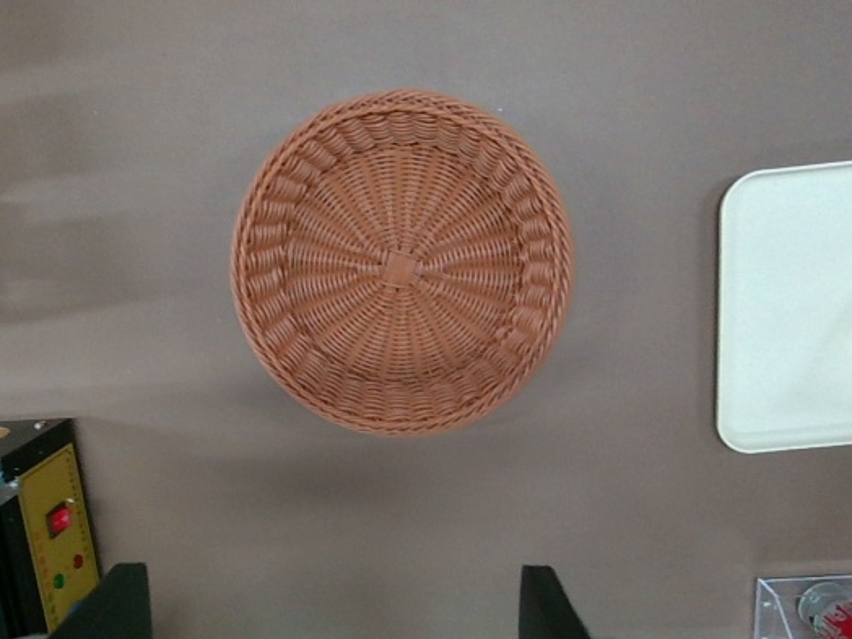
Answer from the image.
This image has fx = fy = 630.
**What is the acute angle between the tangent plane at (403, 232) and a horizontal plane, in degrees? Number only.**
1

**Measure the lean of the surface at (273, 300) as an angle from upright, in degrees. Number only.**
36

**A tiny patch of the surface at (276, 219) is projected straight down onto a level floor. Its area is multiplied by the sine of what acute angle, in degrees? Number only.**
34

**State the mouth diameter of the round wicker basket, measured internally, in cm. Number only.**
27.3

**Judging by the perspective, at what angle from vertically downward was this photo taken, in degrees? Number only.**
9

